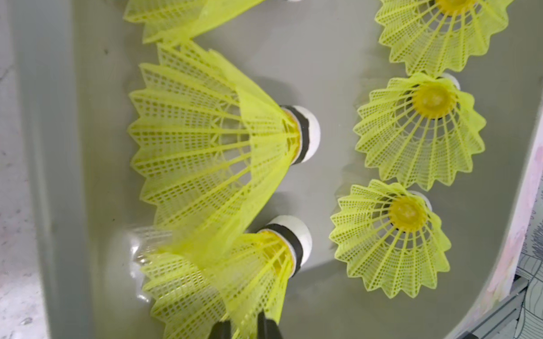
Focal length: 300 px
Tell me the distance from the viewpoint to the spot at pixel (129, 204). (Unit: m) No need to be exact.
0.12 m
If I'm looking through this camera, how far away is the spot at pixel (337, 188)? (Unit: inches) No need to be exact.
8 in
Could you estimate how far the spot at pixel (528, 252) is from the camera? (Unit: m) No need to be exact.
0.56 m
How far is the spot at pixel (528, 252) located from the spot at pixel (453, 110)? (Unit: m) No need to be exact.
0.54 m
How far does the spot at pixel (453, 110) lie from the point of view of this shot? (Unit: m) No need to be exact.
0.17 m
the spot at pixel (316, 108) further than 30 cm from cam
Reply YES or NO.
NO
